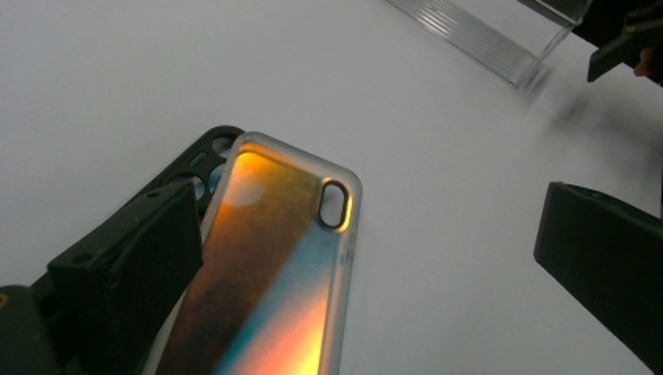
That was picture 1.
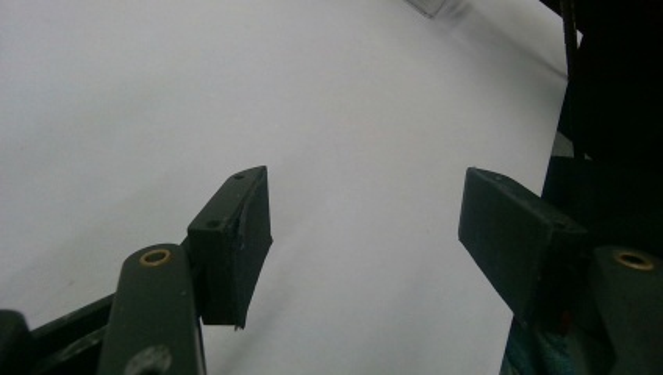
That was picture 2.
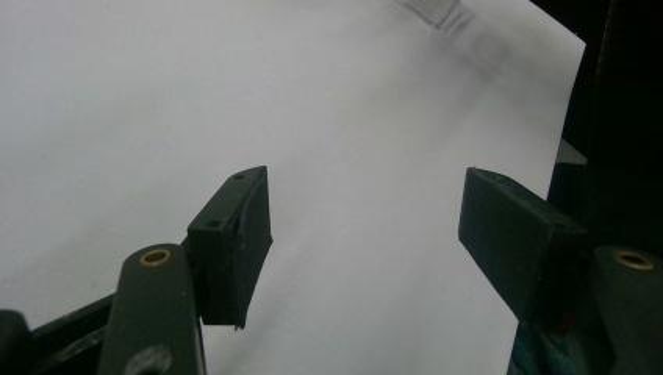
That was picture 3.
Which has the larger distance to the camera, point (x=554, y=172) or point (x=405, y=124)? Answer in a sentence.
I'd go with point (x=554, y=172).
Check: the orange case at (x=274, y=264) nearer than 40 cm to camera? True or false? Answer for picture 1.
true
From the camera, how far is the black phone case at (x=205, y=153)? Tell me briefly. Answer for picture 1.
Depth: 18.5 cm.
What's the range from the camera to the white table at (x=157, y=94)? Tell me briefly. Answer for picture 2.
Somewhere near 18.7 cm.
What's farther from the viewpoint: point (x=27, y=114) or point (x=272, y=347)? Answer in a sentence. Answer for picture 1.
Point (x=27, y=114), it's more distant.
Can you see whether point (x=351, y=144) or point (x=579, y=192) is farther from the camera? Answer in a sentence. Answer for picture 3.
I think point (x=579, y=192).
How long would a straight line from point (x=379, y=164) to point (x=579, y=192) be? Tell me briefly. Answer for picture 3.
Around 21.3 cm, point to point.
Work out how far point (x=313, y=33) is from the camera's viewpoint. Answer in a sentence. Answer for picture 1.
I'd estimate 29.7 cm.
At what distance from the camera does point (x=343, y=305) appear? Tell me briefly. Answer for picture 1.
About 17.1 cm.
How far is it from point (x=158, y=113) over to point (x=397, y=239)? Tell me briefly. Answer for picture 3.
Straight line: 15.5 cm.
